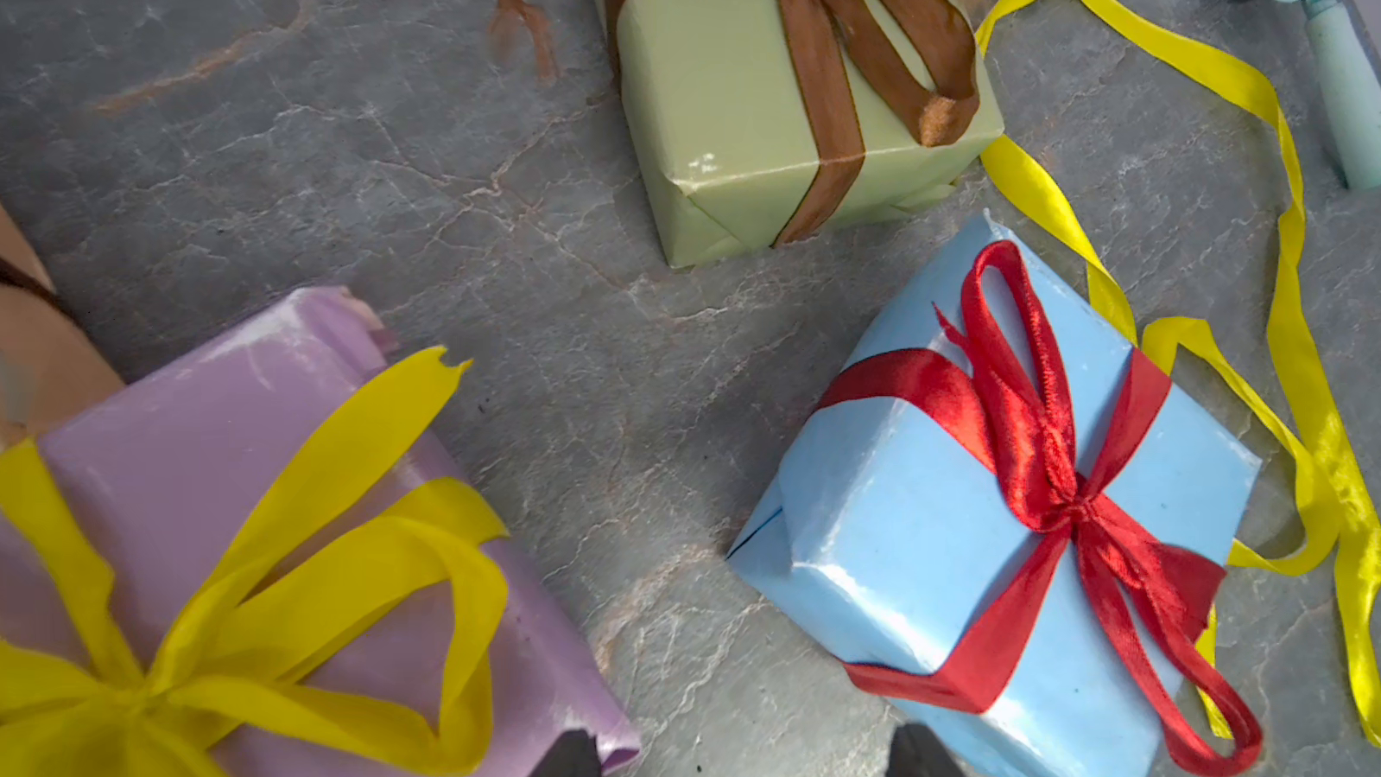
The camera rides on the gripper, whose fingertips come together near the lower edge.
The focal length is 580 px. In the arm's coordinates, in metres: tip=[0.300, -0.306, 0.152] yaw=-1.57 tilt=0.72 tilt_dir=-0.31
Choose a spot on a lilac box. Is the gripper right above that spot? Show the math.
Lilac box: pixel (169, 460)
Spot straight below the gripper: (642, 650)
Error right in the picture: about -0.116 m
Error up in the picture: about 0.052 m
Picture right, in the arm's axes = (cos(yaw), sin(yaw)) = (cos(-1.57), sin(-1.57)) = (0.001, -1.000)
Picture up, in the arm's axes = (-sin(yaw), cos(yaw)) = (1.000, 0.001)
Move = error right * picture right + error up * picture up = -0.116 * (0.001, -1.000) + 0.052 * (1.000, 0.001) = (0.052, 0.116) m
Target = tip + move = (0.300, -0.306) + (0.052, 0.116) = (0.352, -0.190) m
Distance to move = sqrt(0.052^2 + 0.116^2) = 0.127 m
Lined up (within 0.02 m)? 0.127 >= 0.02, so no
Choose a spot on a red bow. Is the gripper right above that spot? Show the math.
Red bow: pixel (1010, 424)
Spot straight below the gripper: (642, 650)
Error right in the picture: about 0.094 m
Error up in the picture: about 0.067 m
Picture right, in the arm's axes = (cos(yaw), sin(yaw)) = (cos(-1.57), sin(-1.57)) = (0.001, -1.000)
Picture up, in the arm's axes = (-sin(yaw), cos(yaw)) = (1.000, 0.001)
Move = error right * picture right + error up * picture up = 0.094 * (0.001, -1.000) + 0.067 * (1.000, 0.001) = (0.067, -0.094) m
Target = tip + move = (0.300, -0.306) + (0.067, -0.094) = (0.367, -0.400) m
Distance to move = sqrt(0.067^2 + (-0.094)^2) = 0.115 m
Lined up (within 0.02 m)? 0.115 >= 0.02, so no
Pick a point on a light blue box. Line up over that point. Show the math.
Light blue box: pixel (883, 539)
Spot straight below the gripper: (642, 650)
Error right in the picture: about 0.058 m
Error up in the picture: about 0.036 m
Picture right, in the arm's axes = (cos(yaw), sin(yaw)) = (cos(-1.57), sin(-1.57)) = (0.001, -1.000)
Picture up, in the arm's axes = (-sin(yaw), cos(yaw)) = (1.000, 0.001)
Move = error right * picture right + error up * picture up = 0.058 * (0.001, -1.000) + 0.036 * (1.000, 0.001) = (0.036, -0.058) m
Target = tip + move = (0.300, -0.306) + (0.036, -0.058) = (0.336, -0.364) m
Distance to move = sqrt(0.036^2 + (-0.058)^2) = 0.068 m
Lined up to begin with (within 0.02 m)? 0.068 >= 0.02, so no
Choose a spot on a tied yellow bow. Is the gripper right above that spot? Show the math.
Tied yellow bow: pixel (95, 745)
Spot straight below the gripper: (642, 650)
Error right in the picture: about -0.117 m
Error up in the picture: about -0.002 m
Picture right, in the arm's axes = (cos(yaw), sin(yaw)) = (cos(-1.57), sin(-1.57)) = (0.001, -1.000)
Picture up, in the arm's axes = (-sin(yaw), cos(yaw)) = (1.000, 0.001)
Move = error right * picture right + error up * picture up = -0.117 * (0.001, -1.000) + (-0.002) * (1.000, 0.001) = (-0.002, 0.117) m
Target = tip + move = (0.300, -0.306) + (-0.002, 0.117) = (0.298, -0.189) m
Distance to move = sqrt((-0.002)^2 + 0.117^2) = 0.117 m
Lined up (within 0.02 m)? 0.117 >= 0.02, so no
